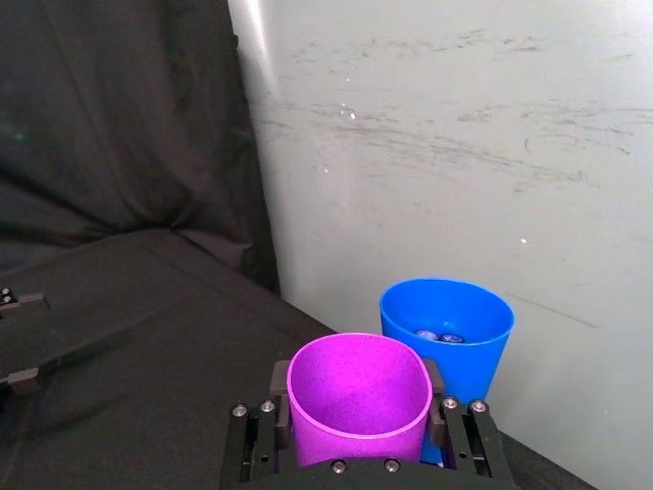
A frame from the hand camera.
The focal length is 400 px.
Looking at this photo, what's the depth of pixel <54, 421>? Tell me briefly.
Maybe 14.9 inches.
Of pixel <616, 98> and pixel <206, 268>, which has the smaller depth? Tell me briefly.
Pixel <616, 98>, by the look of it.
What depth would a depth sensor at the camera report for pixel <251, 428>? Answer in a sentence.
I'd say 5.4 inches.
Farther one, pixel <22, 300> or pixel <27, 175>? Answer in a sentence.
Pixel <27, 175> is the farther one.
Checking: how far is pixel <54, 421> from pixel <251, 428>? Answer in a sentence.
The distance is about 13.8 inches.
What is the distance between the camera and pixel <164, 447>? Tell me briefly.
Close to 13.6 inches.
Kindly provide the distance between pixel <206, 268> and pixel <616, 98>. Tell me briefly.
Estimated: 22.3 inches.
